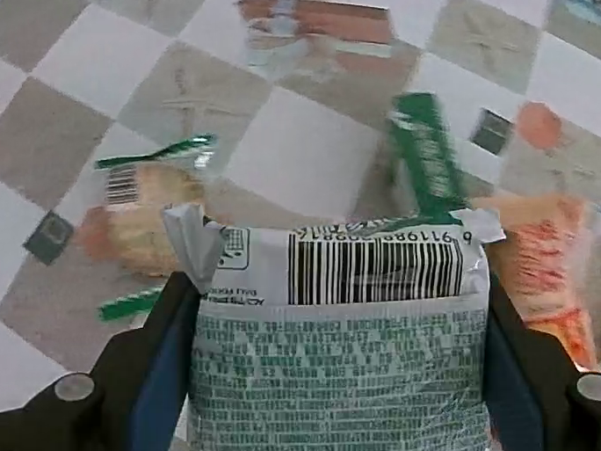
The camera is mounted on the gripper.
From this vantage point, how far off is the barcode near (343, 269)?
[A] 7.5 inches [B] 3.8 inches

[B]

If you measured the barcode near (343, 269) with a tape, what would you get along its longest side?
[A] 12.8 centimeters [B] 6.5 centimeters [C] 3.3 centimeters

[C]

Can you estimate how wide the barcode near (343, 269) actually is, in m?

0.012 meters

